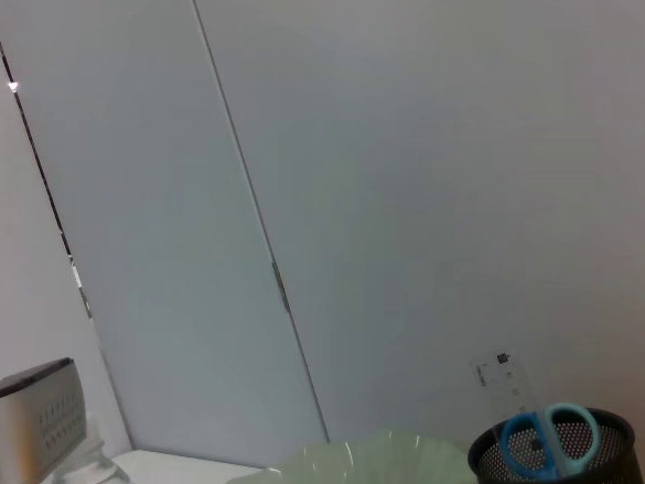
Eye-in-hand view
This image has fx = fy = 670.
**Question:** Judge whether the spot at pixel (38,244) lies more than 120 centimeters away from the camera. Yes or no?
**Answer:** No.

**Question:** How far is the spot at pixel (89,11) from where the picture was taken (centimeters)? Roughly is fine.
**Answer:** 70 centimeters.

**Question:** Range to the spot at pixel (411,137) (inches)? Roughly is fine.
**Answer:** 18 inches.

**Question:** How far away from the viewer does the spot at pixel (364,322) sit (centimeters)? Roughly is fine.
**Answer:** 54 centimeters.

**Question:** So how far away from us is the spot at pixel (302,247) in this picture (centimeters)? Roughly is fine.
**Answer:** 57 centimeters.

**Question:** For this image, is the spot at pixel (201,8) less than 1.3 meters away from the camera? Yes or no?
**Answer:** Yes.

